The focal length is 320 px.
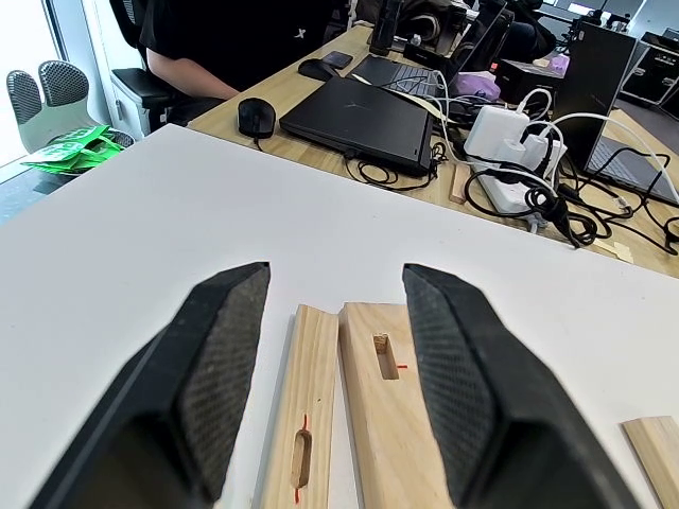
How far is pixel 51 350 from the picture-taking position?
0.22 meters

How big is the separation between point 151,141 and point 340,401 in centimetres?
40.5

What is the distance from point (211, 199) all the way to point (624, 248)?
59.9 centimetres

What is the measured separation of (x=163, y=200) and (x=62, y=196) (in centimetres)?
9.3

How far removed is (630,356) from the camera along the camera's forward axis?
1.063 feet

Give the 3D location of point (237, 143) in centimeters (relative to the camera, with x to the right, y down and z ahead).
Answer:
(-15.0, -17.8, 48.2)

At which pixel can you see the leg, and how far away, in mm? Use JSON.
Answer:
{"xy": [301, 423], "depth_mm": 201}

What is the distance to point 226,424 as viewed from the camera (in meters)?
0.07

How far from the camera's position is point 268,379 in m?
0.24

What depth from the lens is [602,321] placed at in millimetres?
353

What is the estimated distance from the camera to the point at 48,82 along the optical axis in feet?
3.87

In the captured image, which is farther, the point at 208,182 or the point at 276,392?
the point at 208,182

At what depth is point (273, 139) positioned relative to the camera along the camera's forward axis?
514 millimetres

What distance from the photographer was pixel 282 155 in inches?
19.21

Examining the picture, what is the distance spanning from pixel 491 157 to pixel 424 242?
0.877 ft

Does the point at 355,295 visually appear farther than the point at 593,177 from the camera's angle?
No

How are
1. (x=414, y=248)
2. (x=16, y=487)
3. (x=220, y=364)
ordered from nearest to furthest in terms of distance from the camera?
(x=220, y=364) < (x=16, y=487) < (x=414, y=248)

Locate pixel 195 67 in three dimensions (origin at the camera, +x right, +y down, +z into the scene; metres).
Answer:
(-0.347, -0.480, 0.793)
